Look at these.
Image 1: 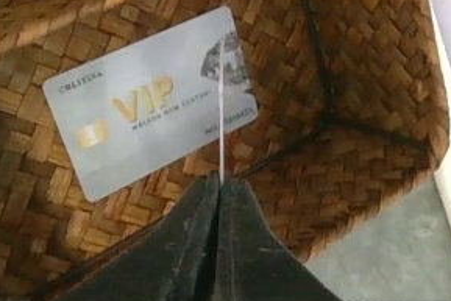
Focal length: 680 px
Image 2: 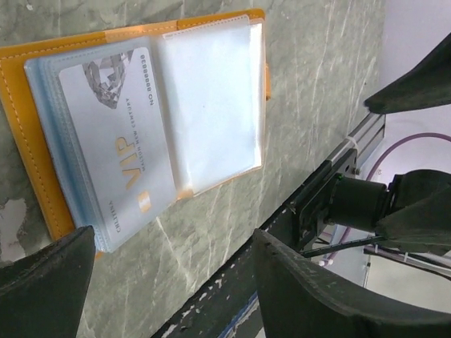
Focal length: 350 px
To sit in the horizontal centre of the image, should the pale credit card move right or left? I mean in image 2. right
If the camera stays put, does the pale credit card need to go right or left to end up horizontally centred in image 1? right
